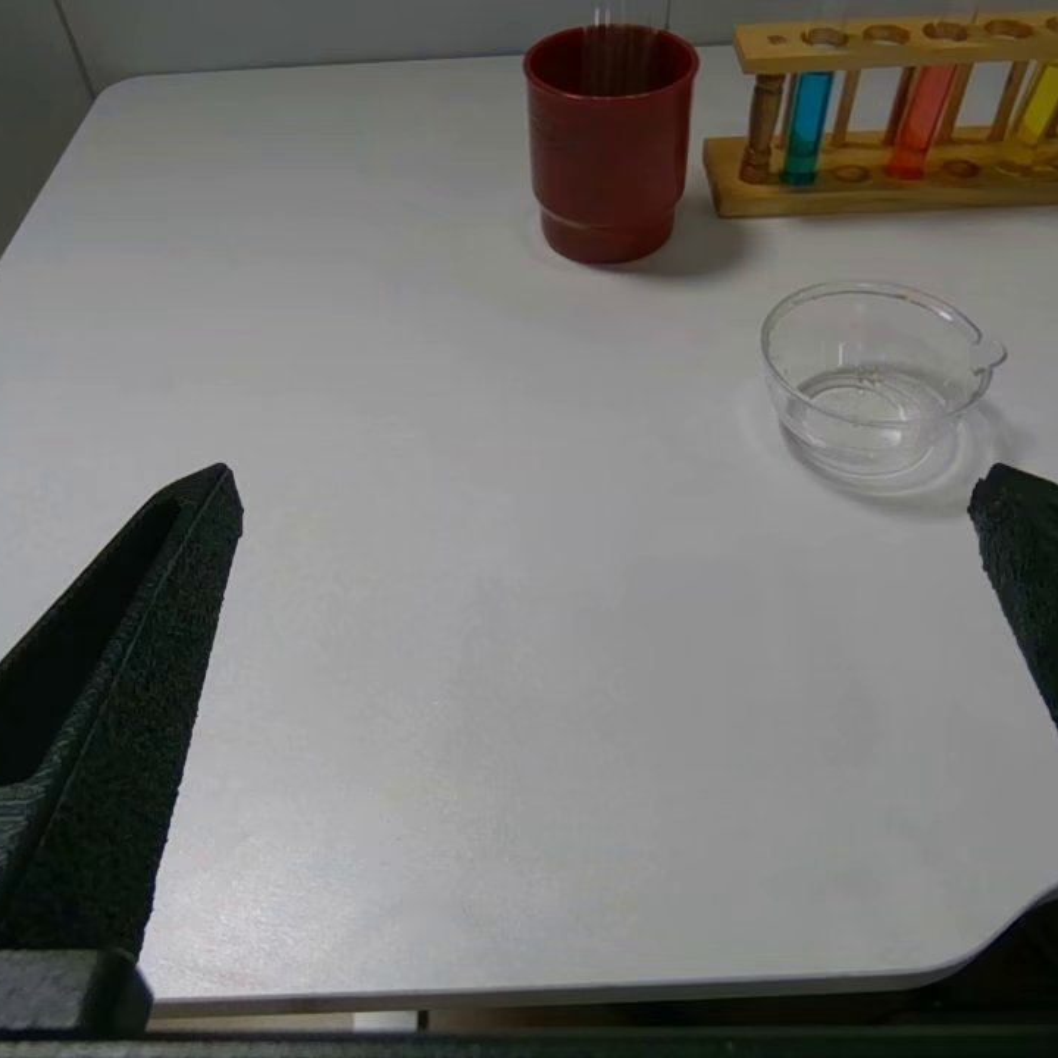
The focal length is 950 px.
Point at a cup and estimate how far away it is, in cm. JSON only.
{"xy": [606, 71], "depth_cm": 47.1}
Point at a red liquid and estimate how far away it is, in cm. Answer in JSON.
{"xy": [926, 108], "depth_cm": 48.5}
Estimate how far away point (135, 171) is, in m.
0.565
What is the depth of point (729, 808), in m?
0.291
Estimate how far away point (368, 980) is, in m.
0.263
